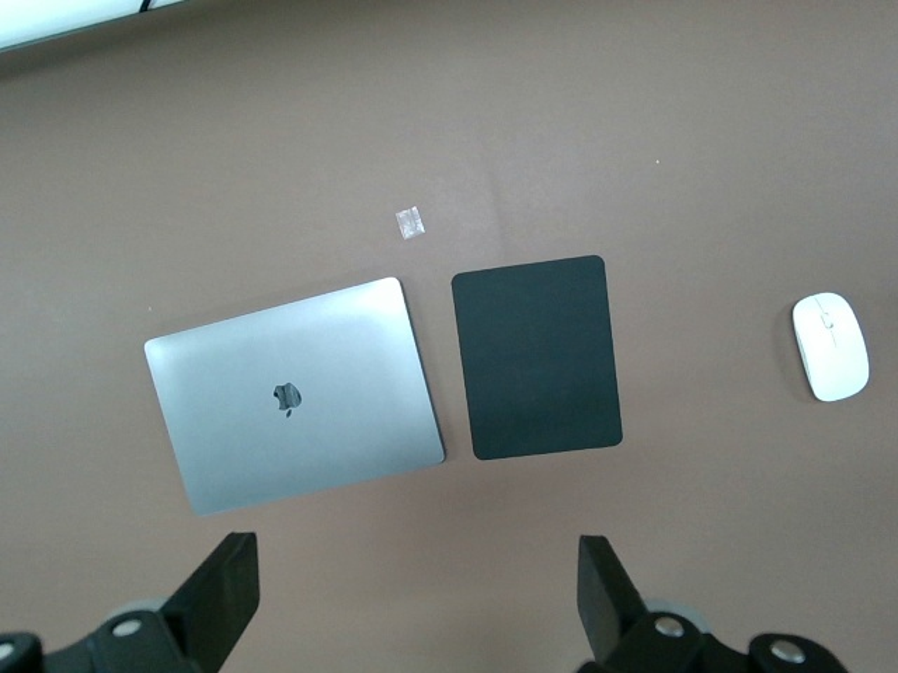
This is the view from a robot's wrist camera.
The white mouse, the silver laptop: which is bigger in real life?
the silver laptop
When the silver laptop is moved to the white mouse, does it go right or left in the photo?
right
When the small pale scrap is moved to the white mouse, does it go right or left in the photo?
right
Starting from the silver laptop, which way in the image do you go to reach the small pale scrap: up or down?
up
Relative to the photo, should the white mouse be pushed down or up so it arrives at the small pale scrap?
up
